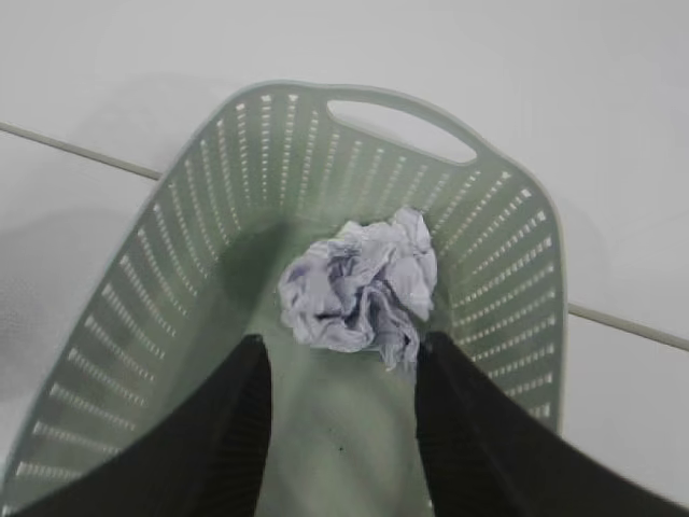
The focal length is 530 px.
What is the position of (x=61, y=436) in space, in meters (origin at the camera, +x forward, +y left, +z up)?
(0.170, 0.091, -0.063)

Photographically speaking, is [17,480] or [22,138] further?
[22,138]

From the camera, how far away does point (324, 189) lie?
27.0 cm

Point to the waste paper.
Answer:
[360,285]

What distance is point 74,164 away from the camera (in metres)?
0.287

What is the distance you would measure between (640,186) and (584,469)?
33.0 centimetres

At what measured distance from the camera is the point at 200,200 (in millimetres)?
225

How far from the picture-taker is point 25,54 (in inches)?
12.32

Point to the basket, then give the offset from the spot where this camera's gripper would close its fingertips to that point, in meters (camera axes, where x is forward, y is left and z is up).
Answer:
[214,195], offset (0.115, 0.058, 0.045)

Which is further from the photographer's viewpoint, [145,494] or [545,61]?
[545,61]

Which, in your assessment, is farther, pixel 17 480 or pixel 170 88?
pixel 170 88

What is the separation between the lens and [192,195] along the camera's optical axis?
0.709 ft

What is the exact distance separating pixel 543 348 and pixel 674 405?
140mm

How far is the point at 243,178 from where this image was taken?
0.828ft

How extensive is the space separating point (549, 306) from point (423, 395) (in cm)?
11.2

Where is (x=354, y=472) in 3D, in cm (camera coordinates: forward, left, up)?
(23.9, -0.3, -10.5)

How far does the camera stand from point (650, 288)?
1.036 feet

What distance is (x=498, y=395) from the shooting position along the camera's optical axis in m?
0.089

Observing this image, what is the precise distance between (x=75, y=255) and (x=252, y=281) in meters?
0.087
